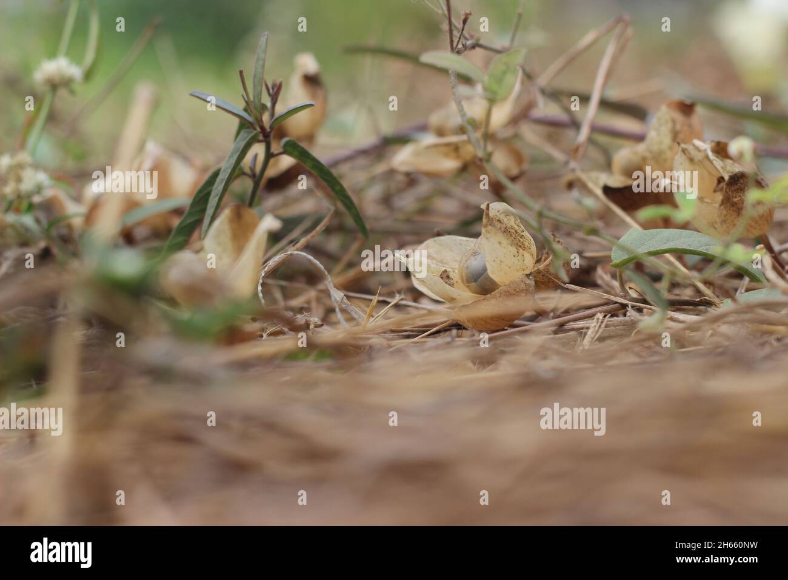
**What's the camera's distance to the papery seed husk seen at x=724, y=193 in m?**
~0.156 m

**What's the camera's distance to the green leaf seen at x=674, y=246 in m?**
~0.145 m

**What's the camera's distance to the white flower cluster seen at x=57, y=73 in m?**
~0.211 m

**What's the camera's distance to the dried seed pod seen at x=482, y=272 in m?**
~0.153 m

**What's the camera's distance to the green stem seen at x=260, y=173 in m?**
~0.171 m

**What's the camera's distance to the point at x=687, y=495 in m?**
~0.112 m

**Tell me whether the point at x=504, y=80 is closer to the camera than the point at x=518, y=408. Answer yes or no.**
no

